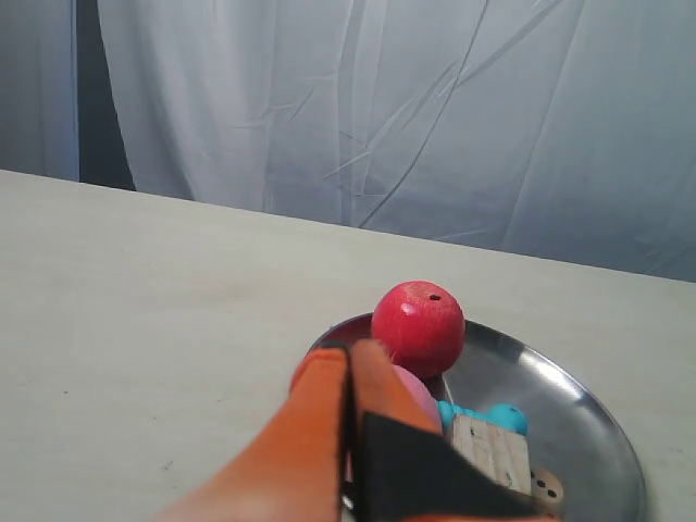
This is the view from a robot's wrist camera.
Operator: Between point (367, 220) and point (244, 271), how far is it, in cm? Roughly is fine.
Robot: 34 centimetres
Operator: For point (588, 442) and point (244, 271), whose distance to the camera is larger?
Robot: Point (244, 271)
Operator: Does point (367, 220) lie farther from the camera than point (41, 319)?
Robot: Yes
Operator: What's the distance from my viewpoint to point (462, 421), in cm? Roughly is fine.
Robot: 35 centimetres
Operator: please estimate depth for point (444, 78)
Give it in cm. Roughly is fine.
Robot: 77 centimetres
Operator: Tell me how far into the scene point (622, 346) sits, measured from the camera. Give it in cm. Roughly is fine.
Robot: 58 centimetres
Operator: In three-dimensional space, how far apart are point (588, 442) and point (622, 346), in cm? Roughly is fine.
Robot: 20 centimetres
